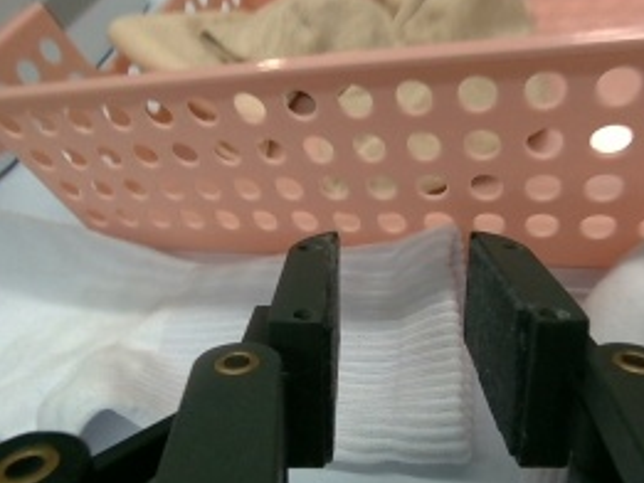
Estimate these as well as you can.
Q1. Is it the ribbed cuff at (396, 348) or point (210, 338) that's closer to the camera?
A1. the ribbed cuff at (396, 348)

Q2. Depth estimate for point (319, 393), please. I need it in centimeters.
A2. 7.3cm

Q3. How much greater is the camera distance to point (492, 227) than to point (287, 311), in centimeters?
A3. 8.2cm

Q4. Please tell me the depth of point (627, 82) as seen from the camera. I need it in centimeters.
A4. 10.8cm

